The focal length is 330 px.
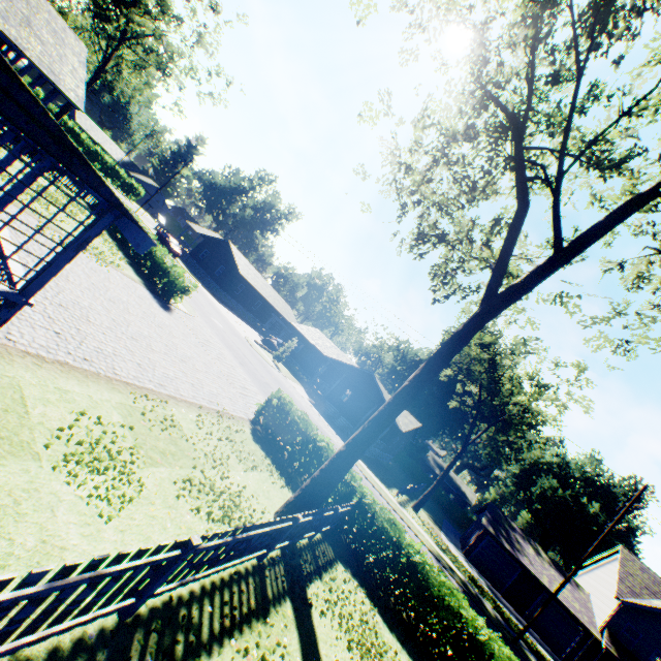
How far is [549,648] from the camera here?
27422 mm

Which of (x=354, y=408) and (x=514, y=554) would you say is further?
(x=354, y=408)

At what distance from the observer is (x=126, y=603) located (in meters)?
4.12

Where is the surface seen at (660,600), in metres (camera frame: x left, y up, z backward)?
(-28.07, -22.97, -28.11)

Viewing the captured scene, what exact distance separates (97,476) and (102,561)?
119 inches

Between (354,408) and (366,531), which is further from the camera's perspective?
(354,408)

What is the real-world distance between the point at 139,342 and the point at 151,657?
967cm

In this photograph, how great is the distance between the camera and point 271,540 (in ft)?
23.4

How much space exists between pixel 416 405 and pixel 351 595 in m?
46.4

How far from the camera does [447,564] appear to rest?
22.0m

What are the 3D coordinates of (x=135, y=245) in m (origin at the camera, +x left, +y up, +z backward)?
(3.90, 1.71, -6.62)

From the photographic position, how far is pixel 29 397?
19.5 ft

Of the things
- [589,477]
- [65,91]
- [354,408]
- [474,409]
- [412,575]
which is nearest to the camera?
[412,575]

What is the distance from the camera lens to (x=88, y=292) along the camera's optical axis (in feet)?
38.6

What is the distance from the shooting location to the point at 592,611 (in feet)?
94.6

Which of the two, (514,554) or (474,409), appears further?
(474,409)

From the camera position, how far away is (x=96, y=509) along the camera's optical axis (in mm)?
5199

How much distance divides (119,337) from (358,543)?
10.6 m

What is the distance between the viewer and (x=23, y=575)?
3799 mm

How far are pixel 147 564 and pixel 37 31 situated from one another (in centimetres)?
1767

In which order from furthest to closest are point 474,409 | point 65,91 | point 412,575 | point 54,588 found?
1. point 474,409
2. point 65,91
3. point 412,575
4. point 54,588

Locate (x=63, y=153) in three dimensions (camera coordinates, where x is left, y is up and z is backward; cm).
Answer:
(404, 268, -500)

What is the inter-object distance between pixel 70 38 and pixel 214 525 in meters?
19.9
